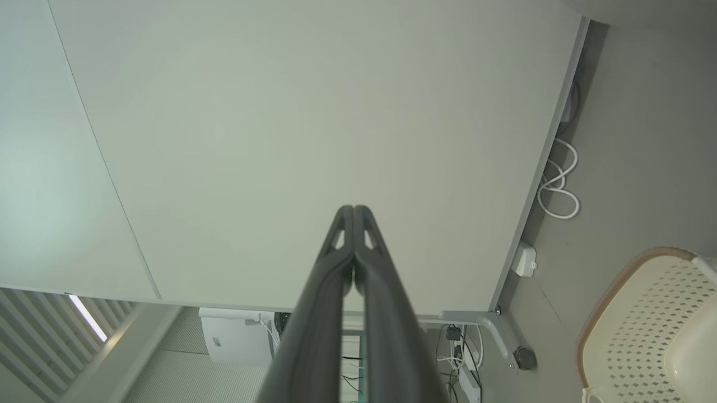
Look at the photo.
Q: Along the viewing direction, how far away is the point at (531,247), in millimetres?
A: Roughly 824mm.
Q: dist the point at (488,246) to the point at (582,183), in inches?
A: Roughly 11.4in.
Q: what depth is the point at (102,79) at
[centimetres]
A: Roughly 60.9cm.
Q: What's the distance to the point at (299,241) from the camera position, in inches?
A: Roughly 32.5in.
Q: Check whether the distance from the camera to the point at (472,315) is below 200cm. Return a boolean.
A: True
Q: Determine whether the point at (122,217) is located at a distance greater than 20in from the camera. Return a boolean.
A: True
